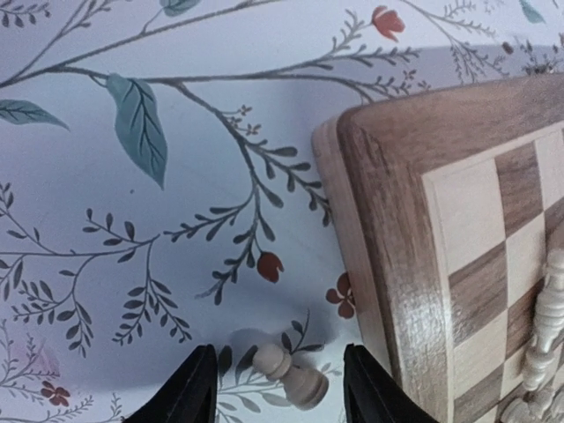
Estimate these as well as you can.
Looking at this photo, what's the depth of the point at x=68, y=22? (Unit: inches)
2.9 inches, roughly.
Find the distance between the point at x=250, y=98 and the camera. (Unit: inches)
3.5 inches, roughly.
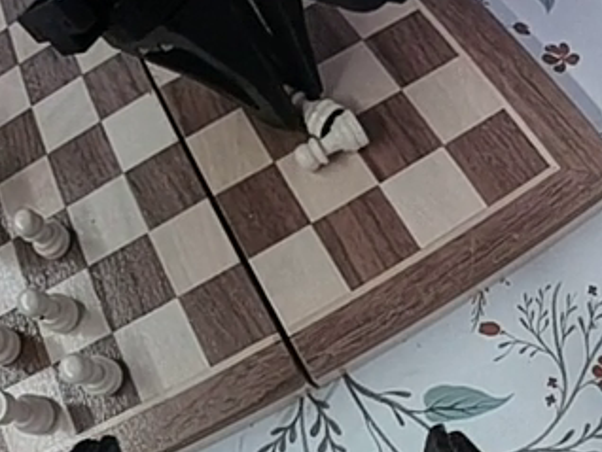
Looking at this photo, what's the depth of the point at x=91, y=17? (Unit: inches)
7.0 inches, roughly.
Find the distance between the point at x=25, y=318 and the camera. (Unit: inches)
9.9 inches, roughly.
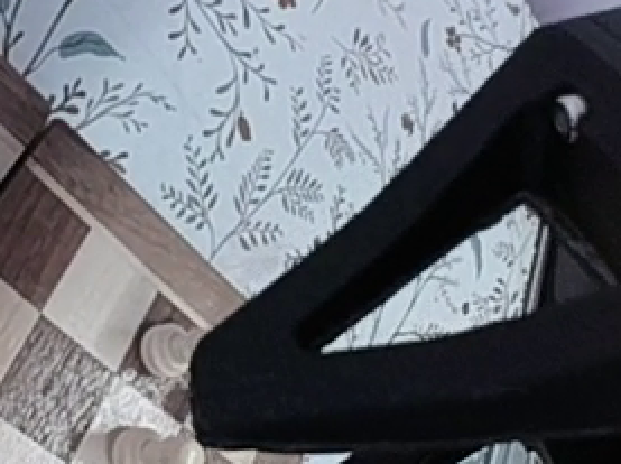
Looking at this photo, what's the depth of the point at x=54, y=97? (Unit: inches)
9.5 inches, roughly.
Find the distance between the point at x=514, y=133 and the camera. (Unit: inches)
4.2 inches, roughly.
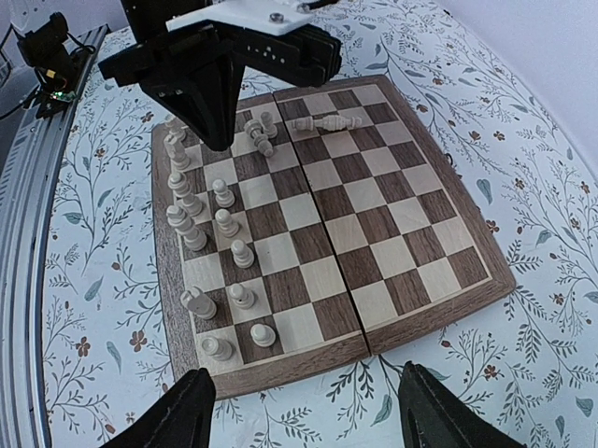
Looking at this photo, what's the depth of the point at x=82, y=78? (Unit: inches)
17.0 inches, roughly.
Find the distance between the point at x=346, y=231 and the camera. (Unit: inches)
10.0 inches, roughly.
